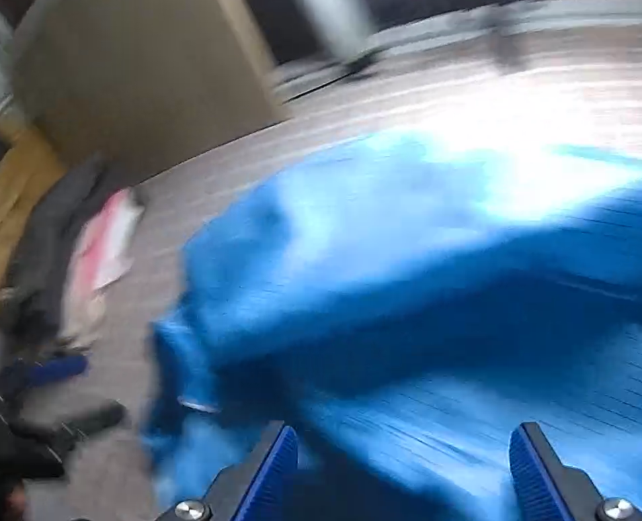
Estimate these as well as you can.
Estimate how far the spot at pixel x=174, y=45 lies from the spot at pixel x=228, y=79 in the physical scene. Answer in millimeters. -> 103 mm
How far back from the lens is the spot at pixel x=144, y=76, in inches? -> 21.9 in
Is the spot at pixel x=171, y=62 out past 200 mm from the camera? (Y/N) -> Y
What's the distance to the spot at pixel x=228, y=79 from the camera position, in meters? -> 0.527 m
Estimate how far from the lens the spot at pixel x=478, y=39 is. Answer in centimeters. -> 50.0 cm
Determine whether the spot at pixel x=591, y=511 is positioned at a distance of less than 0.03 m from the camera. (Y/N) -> N
